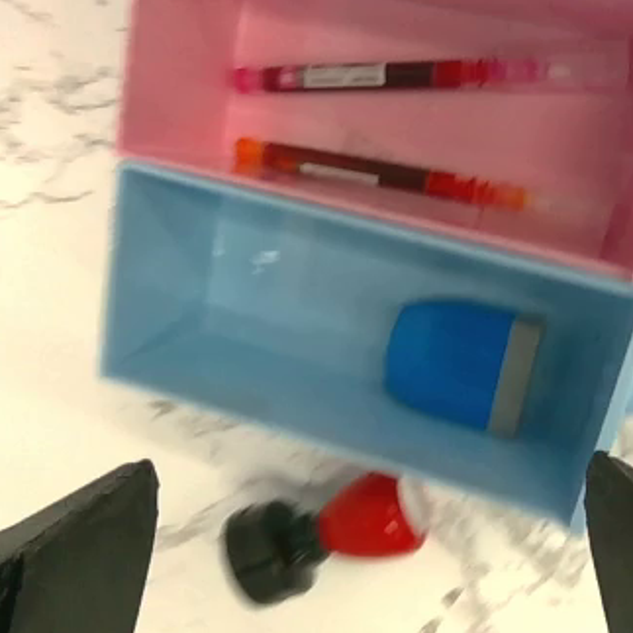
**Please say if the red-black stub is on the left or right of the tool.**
left

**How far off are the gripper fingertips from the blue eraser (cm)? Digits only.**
13.0

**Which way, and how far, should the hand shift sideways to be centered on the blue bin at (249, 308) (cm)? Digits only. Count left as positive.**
+5.0

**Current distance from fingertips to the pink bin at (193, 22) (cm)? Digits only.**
19.0

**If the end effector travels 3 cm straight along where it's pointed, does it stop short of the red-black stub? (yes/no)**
Yes

